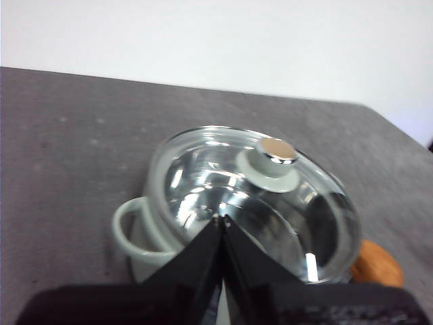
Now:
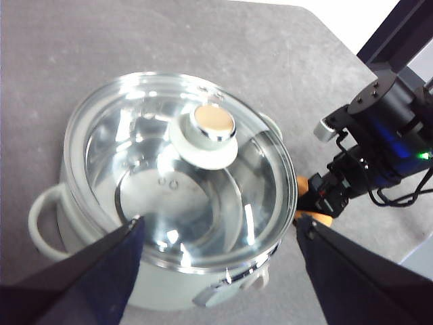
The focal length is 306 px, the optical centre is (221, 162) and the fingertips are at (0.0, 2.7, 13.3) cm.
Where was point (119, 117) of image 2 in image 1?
[195, 161]
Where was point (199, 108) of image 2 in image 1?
[265, 139]
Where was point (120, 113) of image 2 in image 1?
[196, 157]
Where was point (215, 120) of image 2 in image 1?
[278, 149]
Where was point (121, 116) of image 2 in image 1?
[197, 160]
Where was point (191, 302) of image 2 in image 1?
out of view
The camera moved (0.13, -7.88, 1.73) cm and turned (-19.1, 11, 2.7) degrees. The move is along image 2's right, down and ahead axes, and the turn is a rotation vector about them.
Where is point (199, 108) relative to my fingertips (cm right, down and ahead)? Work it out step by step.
Same point in image 1: (265, 139)
Lens distortion: small
Without the rotation = (265, 139) rotated by (19.1, -11, -2.7) degrees = (203, 29)
Parallax in y = 29 − 108 = -79 px
Pixels from centre = 29 − 162 = -133 px
Depth = (focal length × move down − pixels from centre × move ahead) / parallax = (306 × (-7.88) − (-133) × 1.73) / (-79) = (-2411.28 − (-230.09)) / (-79) = -2181.19 / (-79) = 27.6 cm
Right of the camera = (x − centre x) × depth / focal length = (199 − 221) × 27.6 / 306 = -2.0 cm
Down from the camera = (y − centre y) × depth / focal length = (108 − 162) × 27.6 / 306 = -4.9 cm
From the fingertips = (right, down, depth) − fingertips = (-2.0, -4.9, 27.6) − (0.0, 2.7, 13.3) = (-2.0, -7.6, 14.3) cm
If I closed now, would that point be between the fingertips? no
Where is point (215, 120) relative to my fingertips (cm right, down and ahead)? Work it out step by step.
Same point in image 1: (278, 149)
Lens distortion: small
Without the rotation = (278, 149) rotated by (19.1, -11, -2.7) degrees = (217, 41)
Parallax in y = 41 − 120 = -79 px
Pixels from centre = 41 − 162 = -121 px
Depth = (focal length × move down − pixels from centre × move ahead) / parallax = (306 × (-7.88) − (-121) × 1.73) / (-79) = (-2411.28 − (-209.33)) / (-79) = -2201.95 / (-79) = 27.9 cm
Right of the camera = (x − centre x) × depth / focal length = (215 − 221) × 27.9 / 306 = -0.5 cm
Down from the camera = (y − centre y) × depth / focal length = (120 − 162) × 27.9 / 306 = -3.8 cm
From the fingertips = (right, down, depth) − fingertips = (-0.5, -3.8, 27.9) − (0.0, 2.7, 13.3) = (-0.5, -6.5, 14.6) cm
If I closed now, would that point be between the fingertips? no
